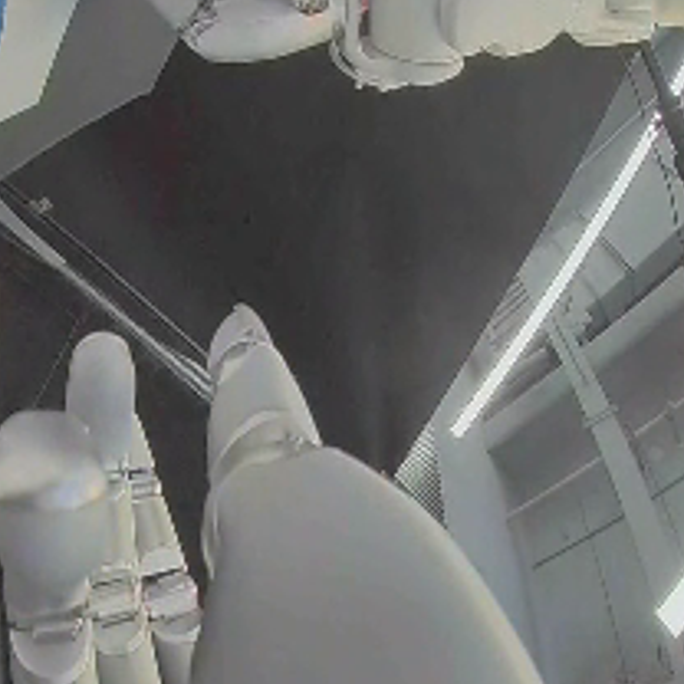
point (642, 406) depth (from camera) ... 2610 millimeters.
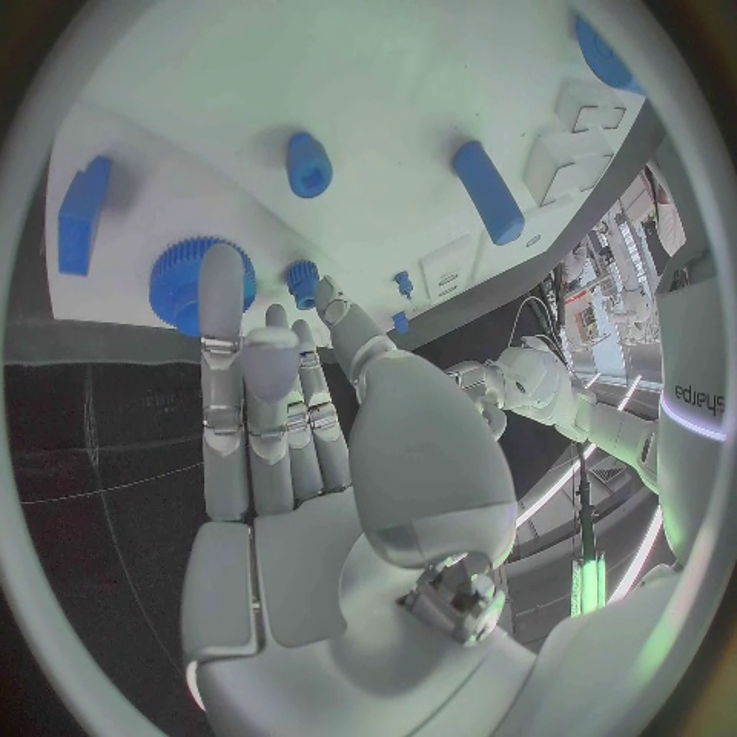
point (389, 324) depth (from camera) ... 330 millimeters.
